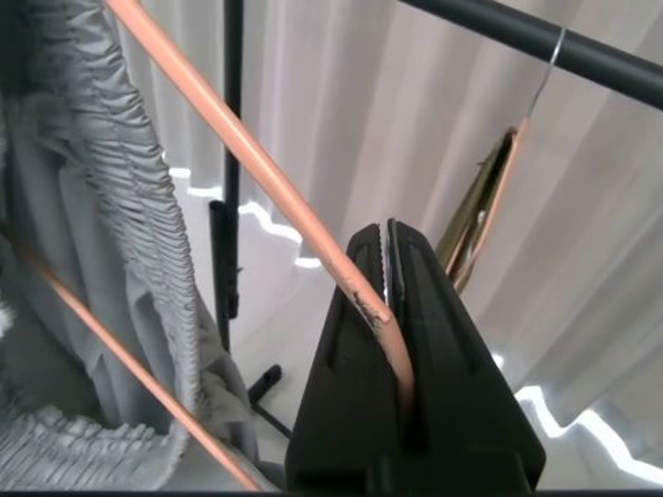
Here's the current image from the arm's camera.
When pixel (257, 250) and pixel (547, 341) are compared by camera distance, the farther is pixel (257, 250).
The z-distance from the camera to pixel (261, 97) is 4.8 ft.
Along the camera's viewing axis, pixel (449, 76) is 3.4 ft out.
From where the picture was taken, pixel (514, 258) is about 3.9 ft away.
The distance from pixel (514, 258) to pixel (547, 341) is 0.9 ft.
